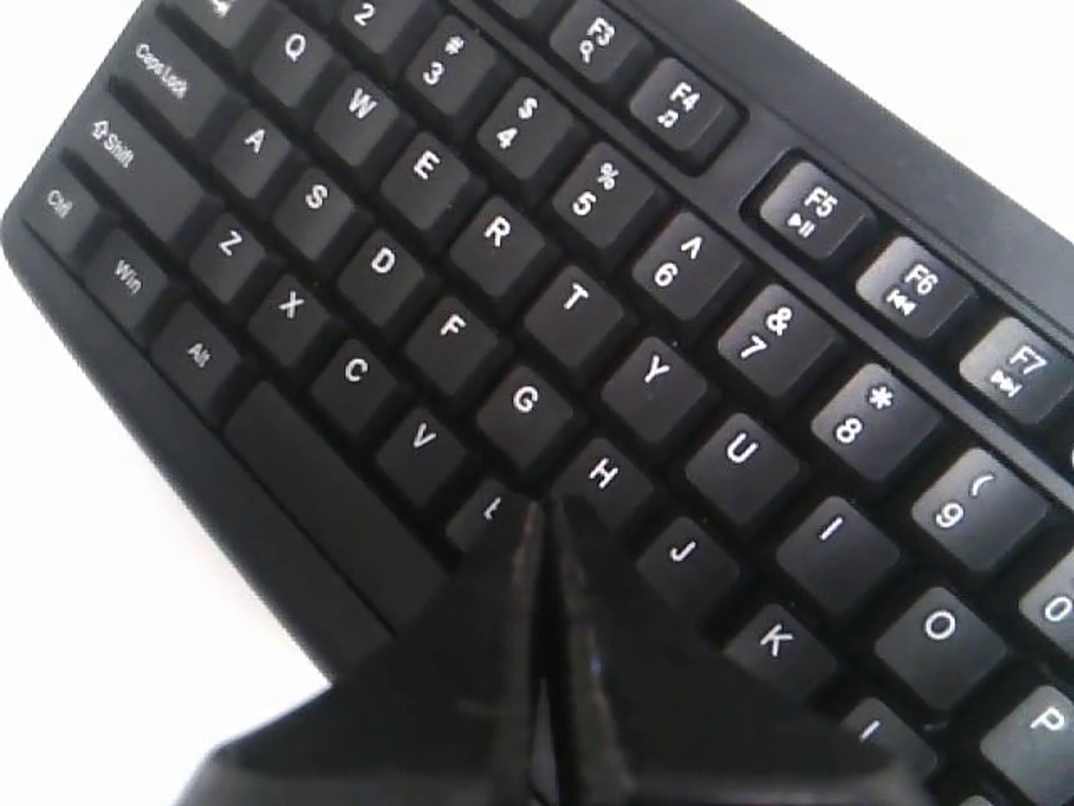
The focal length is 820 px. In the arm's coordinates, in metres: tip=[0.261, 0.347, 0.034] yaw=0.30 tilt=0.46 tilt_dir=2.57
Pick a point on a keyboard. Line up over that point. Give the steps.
Keyboard: at (505, 235)
Going straight down, the gripper lands at: (586, 563)
Gap right in the image ≈ -0.017 m
Gap up in the image ≈ 0.058 m
Image right, in the arm's axes = (cos(yaw), sin(yaw)) = (cos(0.30), sin(0.30)) = (0.955, 0.296)
Image up, in the arm's axes = (-sin(yaw), cos(yaw)) = (-0.296, 0.955)
Move = gap right * image right + gap up * image up = -0.017 * (0.955, 0.296) + 0.058 * (-0.296, 0.955) = (-0.033, 0.050) m
New position = tip + move = (0.261, 0.347) + (-0.033, 0.050) = (0.228, 0.397) m
Length of the move = sqrt((-0.033)^2 + 0.050^2) = 0.060 m
Lined up before moving (within 0.02 m)? 0.060 >= 0.02, so no
